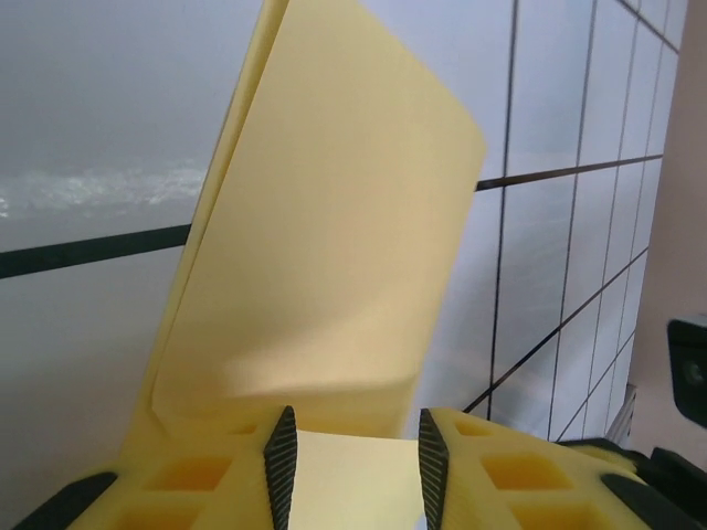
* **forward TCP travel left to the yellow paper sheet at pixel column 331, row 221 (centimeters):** 3.9
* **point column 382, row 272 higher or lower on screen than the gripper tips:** higher
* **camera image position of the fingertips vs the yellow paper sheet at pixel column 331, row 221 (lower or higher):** lower
